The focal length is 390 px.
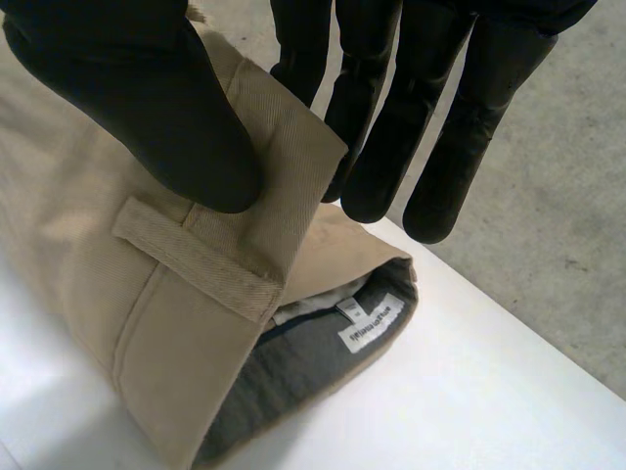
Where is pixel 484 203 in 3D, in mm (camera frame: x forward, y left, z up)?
(551, -251, 41)

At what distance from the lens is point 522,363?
0.45m

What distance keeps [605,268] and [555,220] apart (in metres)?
0.09

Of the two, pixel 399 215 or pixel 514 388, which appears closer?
pixel 514 388

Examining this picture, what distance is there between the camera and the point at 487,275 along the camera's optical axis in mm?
567

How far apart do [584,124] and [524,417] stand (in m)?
0.36

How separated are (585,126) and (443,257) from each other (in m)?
0.25

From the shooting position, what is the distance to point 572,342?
534mm

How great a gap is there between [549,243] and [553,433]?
25.5 centimetres

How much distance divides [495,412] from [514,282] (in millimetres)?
257

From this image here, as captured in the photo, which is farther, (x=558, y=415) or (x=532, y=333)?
(x=532, y=333)

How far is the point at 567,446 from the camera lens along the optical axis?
36.7 centimetres

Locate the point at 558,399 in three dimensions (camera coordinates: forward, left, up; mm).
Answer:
(431, -282, -190)

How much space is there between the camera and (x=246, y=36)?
66.5 cm

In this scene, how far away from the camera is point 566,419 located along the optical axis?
0.40 meters

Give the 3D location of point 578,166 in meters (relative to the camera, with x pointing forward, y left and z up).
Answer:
(0.496, -0.349, 0.084)

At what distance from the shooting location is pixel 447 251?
1.919 feet

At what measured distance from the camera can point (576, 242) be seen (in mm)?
512

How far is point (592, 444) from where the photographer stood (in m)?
0.39

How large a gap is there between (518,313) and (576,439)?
0.649 feet
